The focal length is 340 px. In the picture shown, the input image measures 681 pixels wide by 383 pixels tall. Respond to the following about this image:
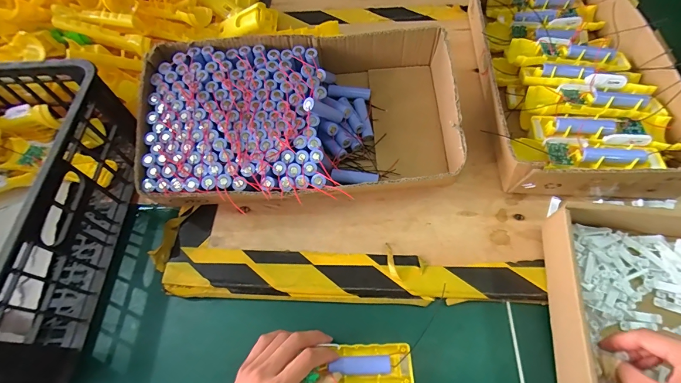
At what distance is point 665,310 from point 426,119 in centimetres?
35.6

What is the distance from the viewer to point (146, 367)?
1.298 feet

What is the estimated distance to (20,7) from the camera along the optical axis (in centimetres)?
56.6

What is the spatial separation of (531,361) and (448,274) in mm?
123

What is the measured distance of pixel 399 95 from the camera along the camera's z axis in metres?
0.52

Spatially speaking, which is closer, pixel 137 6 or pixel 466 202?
pixel 466 202

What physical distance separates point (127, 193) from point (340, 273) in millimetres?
335

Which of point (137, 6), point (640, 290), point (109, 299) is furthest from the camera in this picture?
point (137, 6)

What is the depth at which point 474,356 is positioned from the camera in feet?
1.25

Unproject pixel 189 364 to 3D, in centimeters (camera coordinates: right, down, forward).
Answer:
(-17.9, 20.5, 40.1)

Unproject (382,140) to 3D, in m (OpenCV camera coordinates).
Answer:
(0.061, -0.075, 0.498)

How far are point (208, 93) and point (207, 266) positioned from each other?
228mm

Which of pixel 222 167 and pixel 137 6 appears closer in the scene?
pixel 222 167

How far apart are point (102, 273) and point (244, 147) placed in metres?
0.25

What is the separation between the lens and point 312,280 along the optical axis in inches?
16.56

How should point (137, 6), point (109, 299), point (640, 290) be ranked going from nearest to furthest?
point (640, 290) < point (109, 299) < point (137, 6)

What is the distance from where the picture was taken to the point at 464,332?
39.3 centimetres

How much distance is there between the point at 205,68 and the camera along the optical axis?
0.47 metres

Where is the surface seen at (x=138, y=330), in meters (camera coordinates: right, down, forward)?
(-0.249, 0.172, 0.419)

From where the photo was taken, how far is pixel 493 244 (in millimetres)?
425

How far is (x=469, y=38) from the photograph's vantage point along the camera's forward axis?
60.3 centimetres

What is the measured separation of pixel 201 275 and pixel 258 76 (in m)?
0.28
